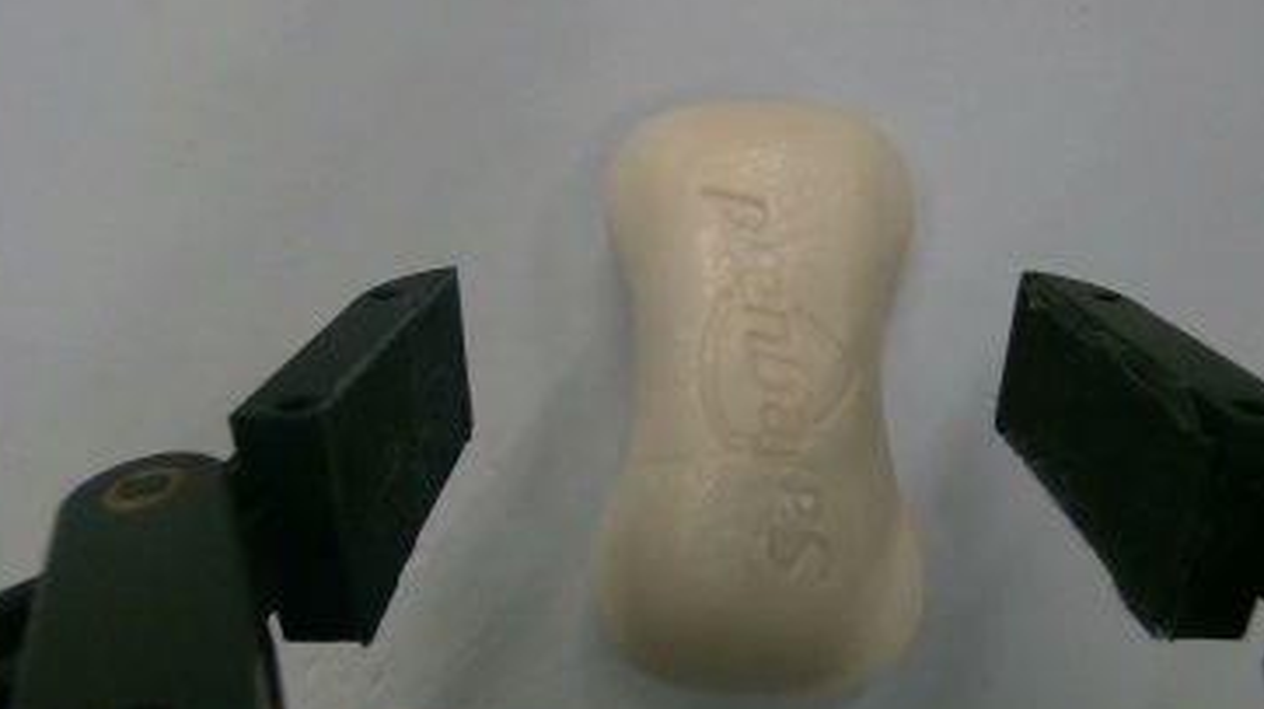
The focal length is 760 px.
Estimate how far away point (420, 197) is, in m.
0.144
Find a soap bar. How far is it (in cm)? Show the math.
Location: (755, 550)
Opposite edges: (759, 103), (759, 689)
Apparent span = 689 - 103 = 586 px
Actual span ≈ 8.8 cm
Distance = focal length * actual span / apparent span = 760 * 8.8 / 586 = 11.4 cm
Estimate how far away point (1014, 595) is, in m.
0.133
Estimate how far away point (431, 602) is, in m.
0.132
